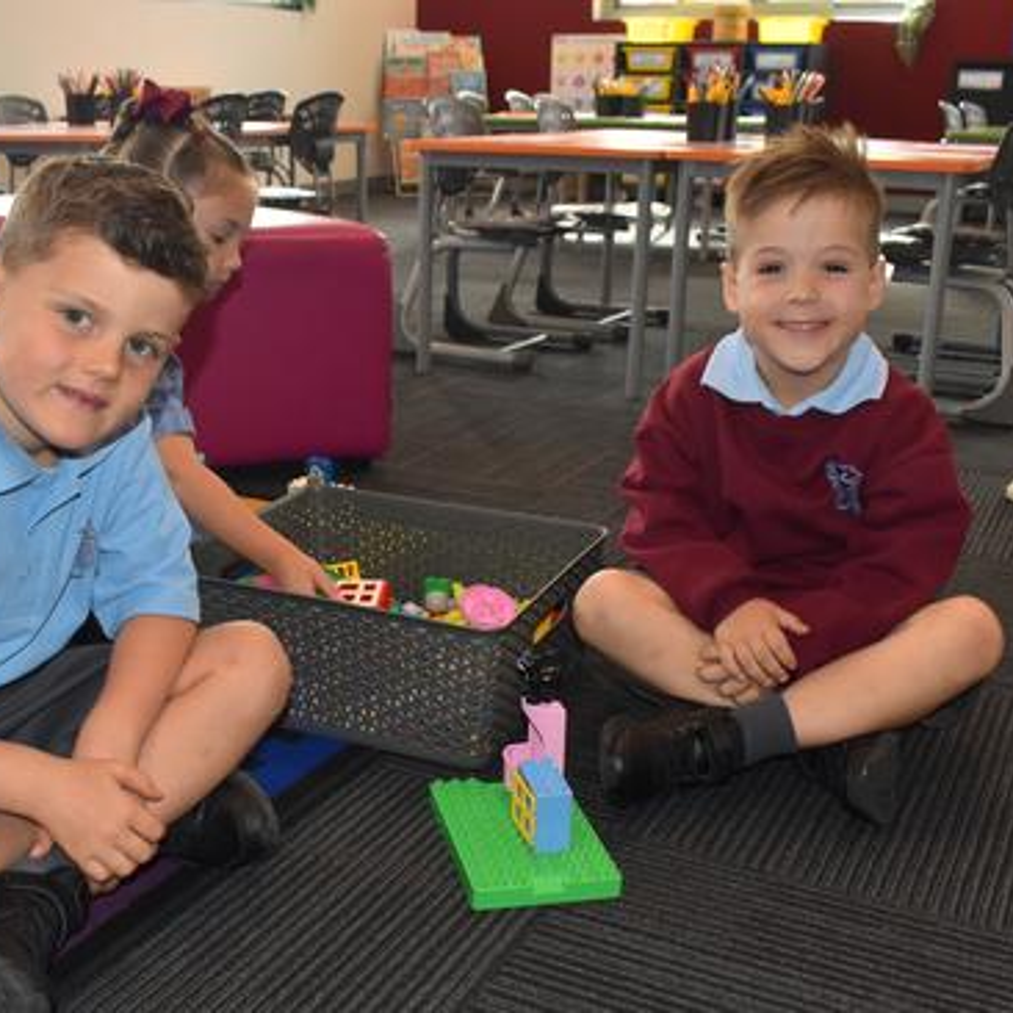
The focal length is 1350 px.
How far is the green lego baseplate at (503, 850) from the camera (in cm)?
127.0
